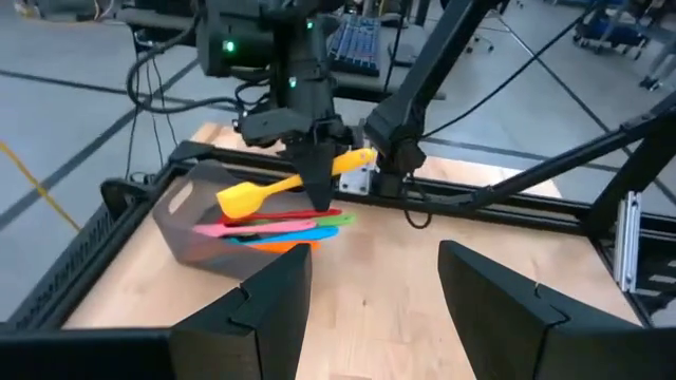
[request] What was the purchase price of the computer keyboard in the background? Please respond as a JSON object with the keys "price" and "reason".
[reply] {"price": null, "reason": "The price cannot be determined from the photo."}
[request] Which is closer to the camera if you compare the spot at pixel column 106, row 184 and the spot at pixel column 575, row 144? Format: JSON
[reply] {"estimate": "spot at pixel column 106, row 184"}
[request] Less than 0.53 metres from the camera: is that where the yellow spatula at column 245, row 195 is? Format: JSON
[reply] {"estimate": true}
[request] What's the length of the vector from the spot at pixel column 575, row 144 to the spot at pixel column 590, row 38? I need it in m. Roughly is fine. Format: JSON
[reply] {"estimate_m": 2.8}
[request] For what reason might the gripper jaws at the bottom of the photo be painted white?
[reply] They are black, not white.
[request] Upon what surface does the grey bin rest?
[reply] The grey bin rests on a light wooden tabletop.
